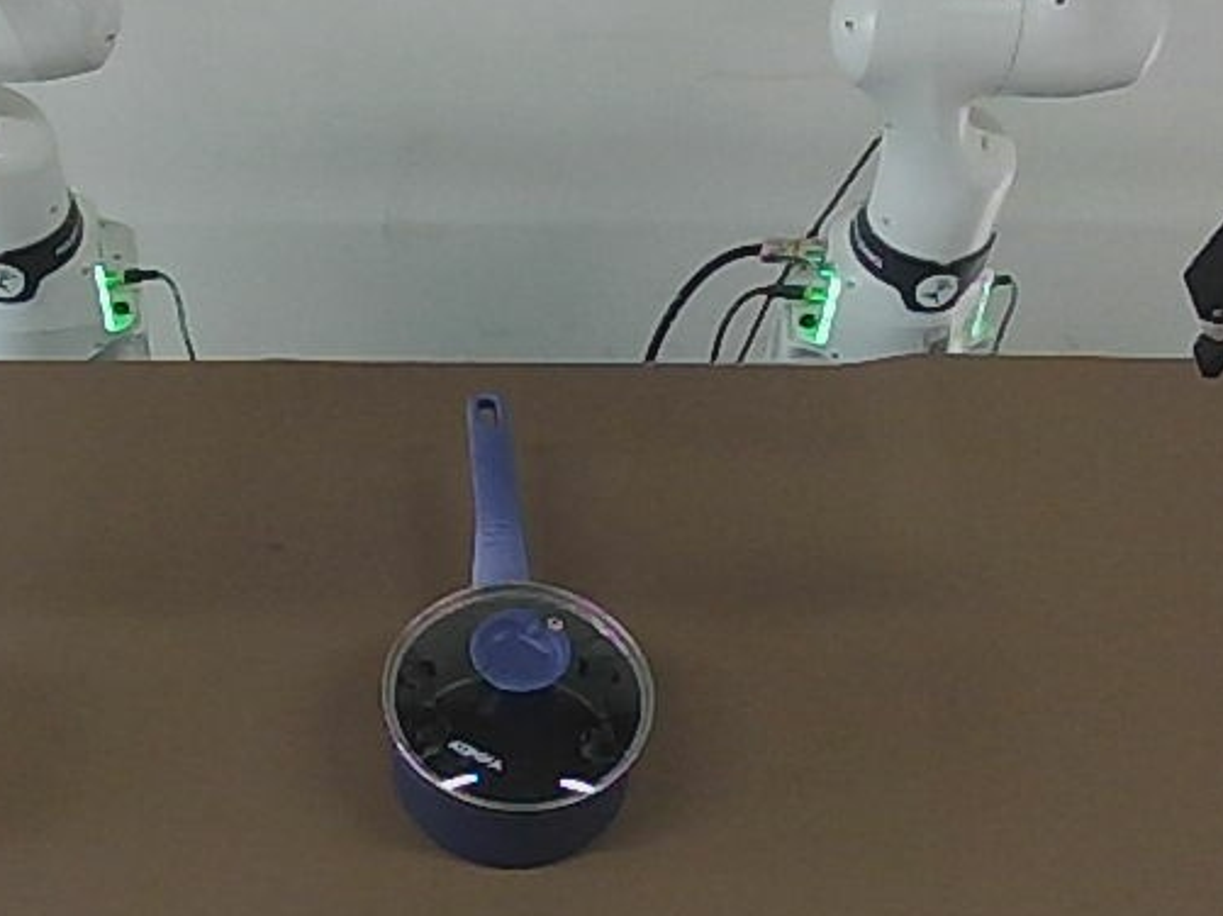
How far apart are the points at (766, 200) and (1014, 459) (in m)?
0.841
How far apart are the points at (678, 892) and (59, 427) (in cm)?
61.4
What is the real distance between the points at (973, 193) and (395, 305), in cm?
95.0
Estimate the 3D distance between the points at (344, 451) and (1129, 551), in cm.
60.3
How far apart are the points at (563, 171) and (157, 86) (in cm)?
50.2
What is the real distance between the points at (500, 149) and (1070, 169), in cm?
71.1
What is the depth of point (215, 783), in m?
1.005
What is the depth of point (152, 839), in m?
0.979
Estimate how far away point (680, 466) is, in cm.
118.0
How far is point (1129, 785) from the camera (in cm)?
100.7
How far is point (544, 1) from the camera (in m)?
1.678
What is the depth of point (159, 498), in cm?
115.2
